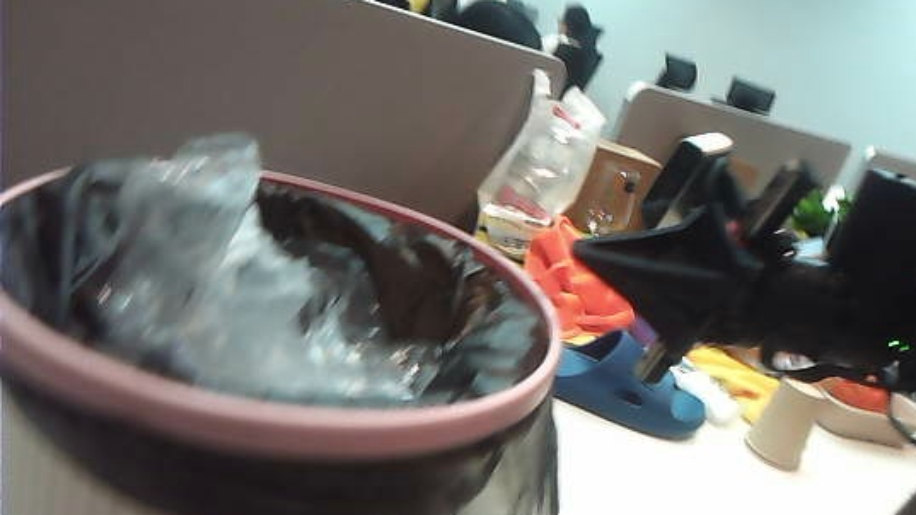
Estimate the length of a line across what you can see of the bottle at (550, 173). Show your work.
Actual size ≈ 12.4 cm
Opposite edges: (506, 153), (580, 188)
Size in the image = √((580 − 506)² + (188 − 153)²) = 82 px
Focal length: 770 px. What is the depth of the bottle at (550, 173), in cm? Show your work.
Depth = focal length × actual size ÷ size in the image = 770 × 12.4 ÷ 82 = 116.4 cm
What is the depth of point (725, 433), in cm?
100.6
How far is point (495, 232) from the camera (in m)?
1.094
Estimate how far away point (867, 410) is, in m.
1.159
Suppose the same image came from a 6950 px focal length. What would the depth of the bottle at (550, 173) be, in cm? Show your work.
Depth = focal length × actual size ÷ size in the image = 6950 × 12.4 ÷ 82 = 1051.0 cm
